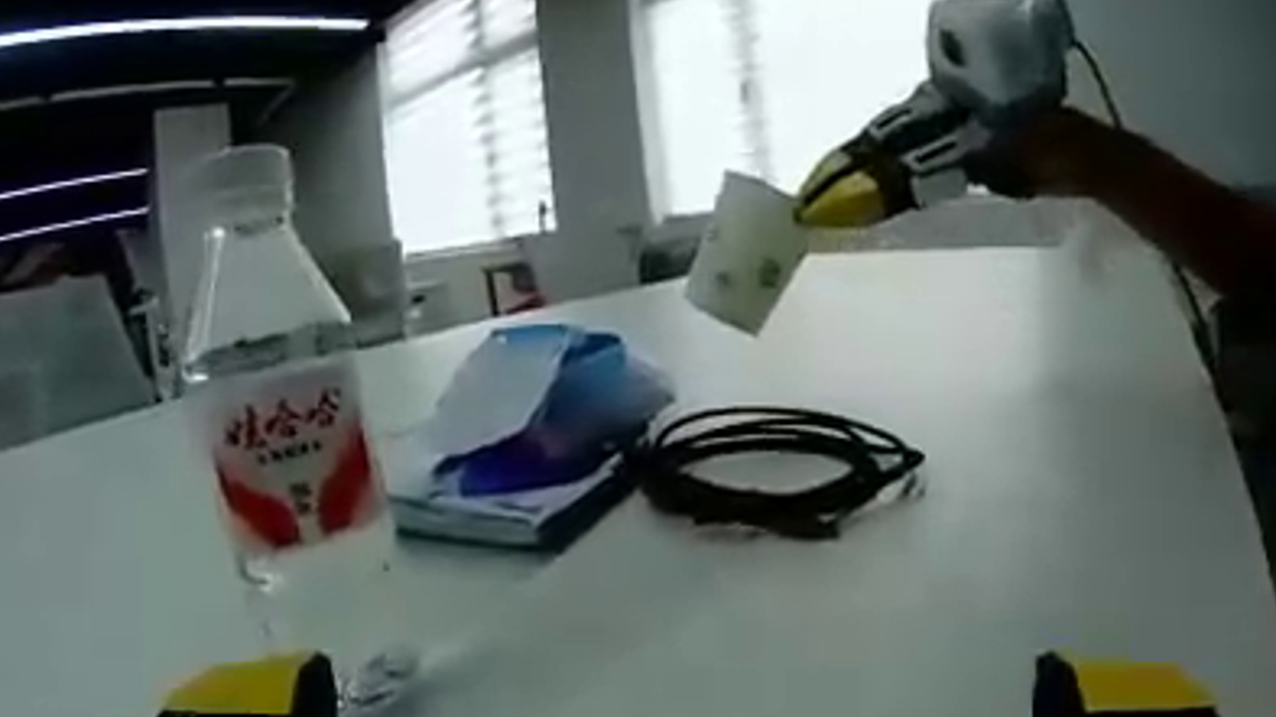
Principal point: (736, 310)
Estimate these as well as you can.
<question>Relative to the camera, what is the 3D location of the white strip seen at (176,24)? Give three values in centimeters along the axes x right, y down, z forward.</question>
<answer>[-317.5, -191.6, 286.0]</answer>
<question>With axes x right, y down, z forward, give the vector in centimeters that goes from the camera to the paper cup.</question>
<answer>[2.7, -5.6, 39.5]</answer>
